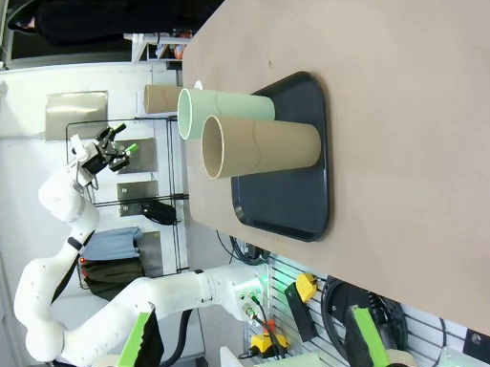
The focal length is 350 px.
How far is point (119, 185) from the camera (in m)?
4.088
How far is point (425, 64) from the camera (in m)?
0.309
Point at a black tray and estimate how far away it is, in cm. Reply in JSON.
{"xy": [286, 203], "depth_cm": 60.1}
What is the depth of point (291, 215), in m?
0.587
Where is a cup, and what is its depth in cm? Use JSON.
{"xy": [239, 145], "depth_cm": 42.4}
